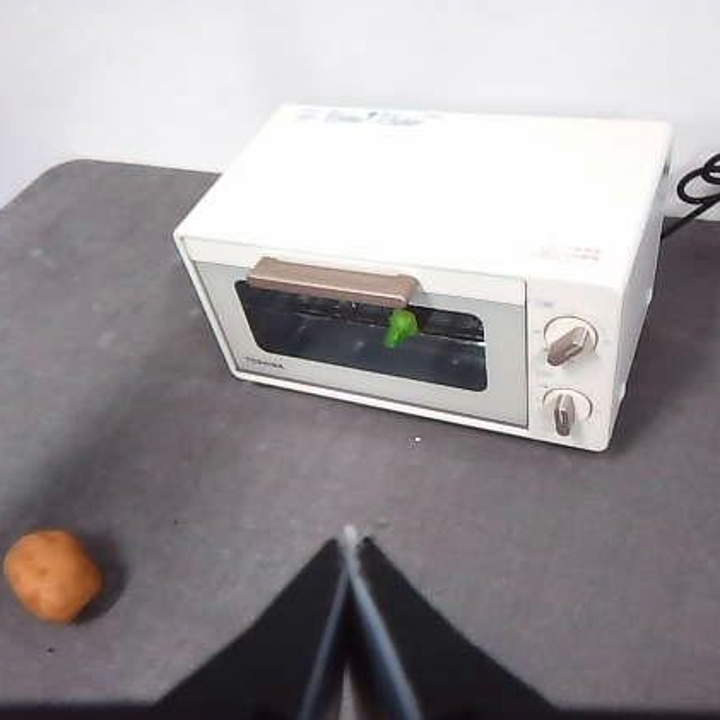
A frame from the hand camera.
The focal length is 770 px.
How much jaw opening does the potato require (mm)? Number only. 83
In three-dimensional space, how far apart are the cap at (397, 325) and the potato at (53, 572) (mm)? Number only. 337
